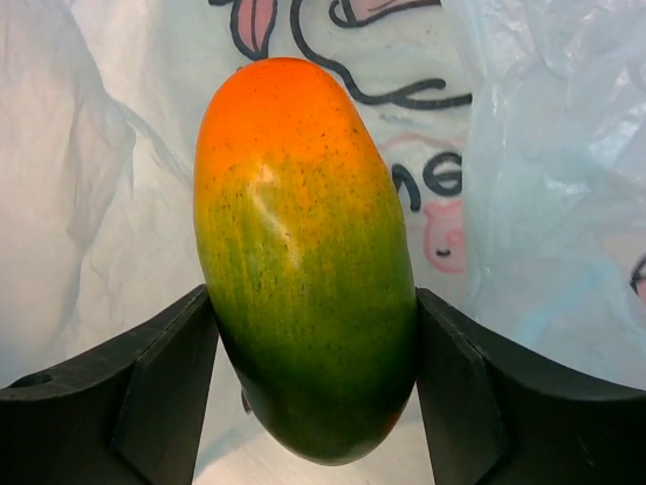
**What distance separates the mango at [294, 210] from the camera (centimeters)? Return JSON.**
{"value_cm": 10.7}

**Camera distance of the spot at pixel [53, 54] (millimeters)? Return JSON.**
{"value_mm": 318}

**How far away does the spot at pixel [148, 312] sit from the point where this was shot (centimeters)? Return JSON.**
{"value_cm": 29.6}

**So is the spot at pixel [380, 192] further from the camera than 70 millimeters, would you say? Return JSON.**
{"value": true}

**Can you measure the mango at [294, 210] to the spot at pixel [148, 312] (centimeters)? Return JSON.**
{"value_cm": 22.3}

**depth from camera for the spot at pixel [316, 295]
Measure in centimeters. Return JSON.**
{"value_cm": 10.8}

